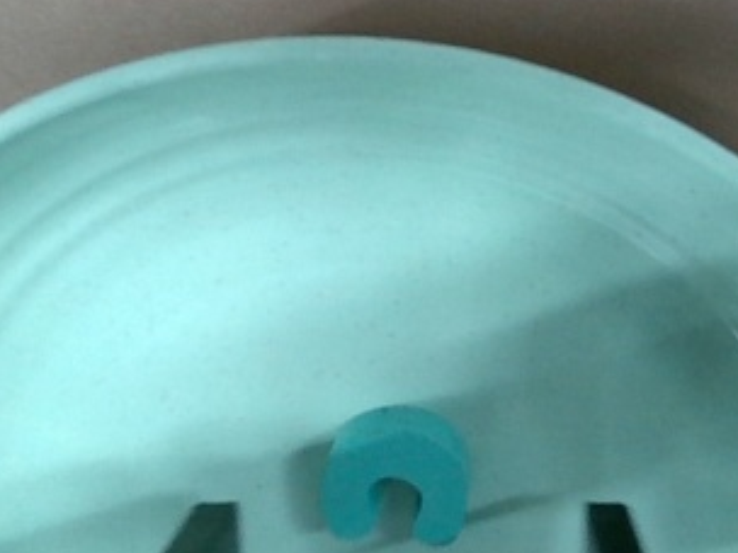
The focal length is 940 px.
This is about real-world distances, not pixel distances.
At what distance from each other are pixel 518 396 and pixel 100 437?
2.71 inches

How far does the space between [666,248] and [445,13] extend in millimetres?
48

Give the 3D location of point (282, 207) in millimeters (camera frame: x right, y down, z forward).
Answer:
(-12, -10, 141)

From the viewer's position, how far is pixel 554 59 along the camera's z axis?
139 millimetres

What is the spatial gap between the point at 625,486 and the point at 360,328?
0.169ft

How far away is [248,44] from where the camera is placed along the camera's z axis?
0.120 metres

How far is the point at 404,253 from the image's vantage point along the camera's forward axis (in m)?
0.144

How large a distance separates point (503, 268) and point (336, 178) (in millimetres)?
29

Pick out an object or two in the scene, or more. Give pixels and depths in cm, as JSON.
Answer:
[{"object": "green plate", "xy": [47, 304], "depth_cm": 15.1}]

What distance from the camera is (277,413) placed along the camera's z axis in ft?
0.519

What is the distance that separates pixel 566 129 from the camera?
12.1cm

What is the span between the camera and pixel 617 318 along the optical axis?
14.5 cm

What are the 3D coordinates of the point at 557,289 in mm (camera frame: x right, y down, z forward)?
(29, 2, 144)

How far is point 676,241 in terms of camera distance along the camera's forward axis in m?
0.132

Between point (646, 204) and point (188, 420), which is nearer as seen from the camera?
point (646, 204)

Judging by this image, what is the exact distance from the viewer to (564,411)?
154 millimetres

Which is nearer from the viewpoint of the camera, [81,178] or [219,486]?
[81,178]

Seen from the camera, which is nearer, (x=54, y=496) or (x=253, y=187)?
(x=253, y=187)
